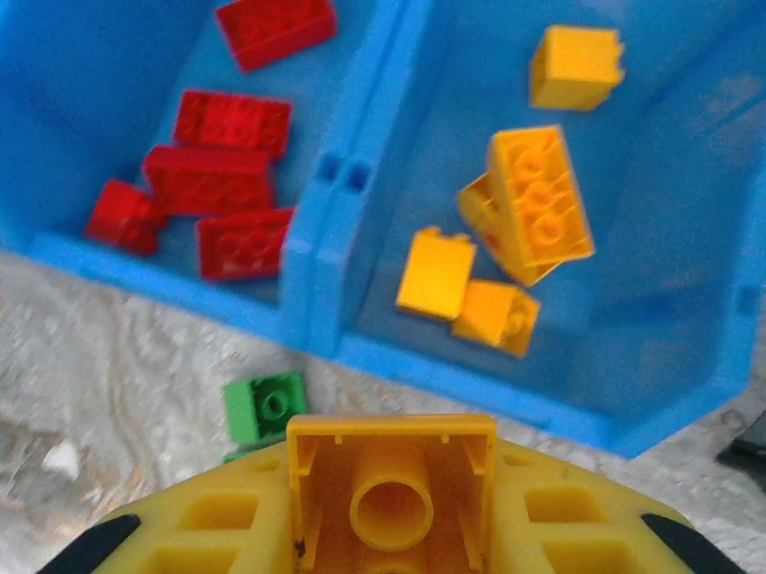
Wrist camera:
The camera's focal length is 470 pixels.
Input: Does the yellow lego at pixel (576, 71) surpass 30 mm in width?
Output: Yes.
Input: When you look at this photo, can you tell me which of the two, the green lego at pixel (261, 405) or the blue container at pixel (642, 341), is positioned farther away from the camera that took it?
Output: The green lego.
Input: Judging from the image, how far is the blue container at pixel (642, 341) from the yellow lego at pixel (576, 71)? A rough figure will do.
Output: Approx. 152 mm.
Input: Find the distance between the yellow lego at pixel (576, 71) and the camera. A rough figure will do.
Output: Approx. 255 mm.
